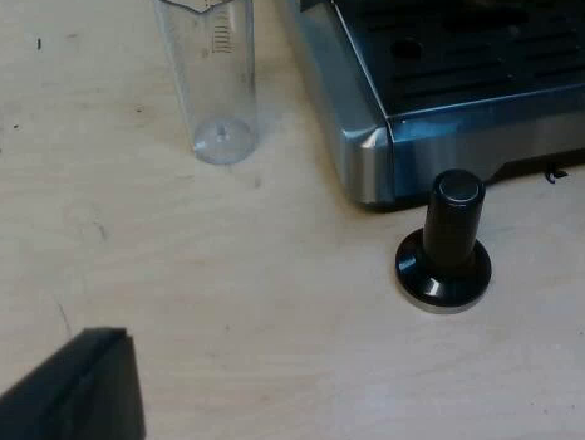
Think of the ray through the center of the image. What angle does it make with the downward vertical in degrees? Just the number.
40
